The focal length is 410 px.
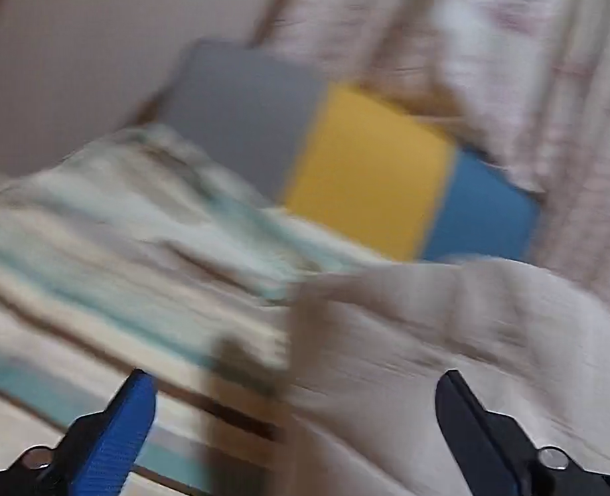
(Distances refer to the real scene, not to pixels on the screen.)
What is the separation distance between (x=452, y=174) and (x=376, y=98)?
12.14 inches

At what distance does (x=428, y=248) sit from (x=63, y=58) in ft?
4.447

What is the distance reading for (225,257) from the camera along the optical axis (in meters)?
0.572

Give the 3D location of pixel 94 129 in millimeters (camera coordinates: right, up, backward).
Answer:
(-717, 414, -1241)

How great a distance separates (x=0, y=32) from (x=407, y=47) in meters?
1.470

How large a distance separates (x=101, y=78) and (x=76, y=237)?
1.060 metres

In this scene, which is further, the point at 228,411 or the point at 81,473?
the point at 228,411

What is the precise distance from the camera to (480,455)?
7.8 centimetres

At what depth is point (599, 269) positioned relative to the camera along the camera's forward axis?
49.61 inches

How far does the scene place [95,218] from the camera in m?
0.456

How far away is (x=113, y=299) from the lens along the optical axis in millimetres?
351

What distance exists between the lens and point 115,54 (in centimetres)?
116.3

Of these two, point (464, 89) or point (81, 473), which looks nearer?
point (81, 473)

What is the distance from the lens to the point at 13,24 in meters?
1.084

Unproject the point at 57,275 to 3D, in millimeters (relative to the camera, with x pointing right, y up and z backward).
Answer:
(-233, -23, -338)

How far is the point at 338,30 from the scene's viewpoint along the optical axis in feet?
3.593

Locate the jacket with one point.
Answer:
(462, 377)
